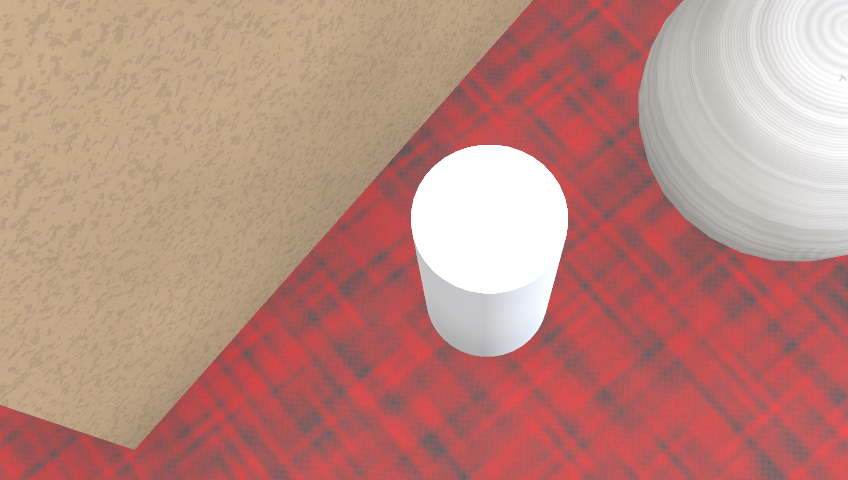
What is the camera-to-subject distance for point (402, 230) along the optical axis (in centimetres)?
27.3

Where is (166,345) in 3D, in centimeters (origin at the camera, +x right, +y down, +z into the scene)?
(-5.8, 2.4, 23.2)

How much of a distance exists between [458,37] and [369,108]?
35mm

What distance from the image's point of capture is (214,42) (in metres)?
0.17

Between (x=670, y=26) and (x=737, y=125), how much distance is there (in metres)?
0.03

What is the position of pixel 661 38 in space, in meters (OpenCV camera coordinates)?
(0.054, -0.046, 0.234)

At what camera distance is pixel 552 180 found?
207 mm

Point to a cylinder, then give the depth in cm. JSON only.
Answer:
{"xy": [488, 246], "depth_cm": 20.3}

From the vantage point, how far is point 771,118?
0.21 metres

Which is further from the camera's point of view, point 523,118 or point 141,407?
point 523,118

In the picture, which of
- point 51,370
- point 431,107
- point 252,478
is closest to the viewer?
point 51,370

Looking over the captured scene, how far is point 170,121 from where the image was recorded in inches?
6.76

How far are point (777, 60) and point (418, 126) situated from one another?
0.336 feet

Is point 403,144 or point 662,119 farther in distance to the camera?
point 403,144

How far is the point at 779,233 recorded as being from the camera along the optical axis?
0.727 feet

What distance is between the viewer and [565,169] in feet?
0.90

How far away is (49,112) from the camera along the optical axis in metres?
0.14
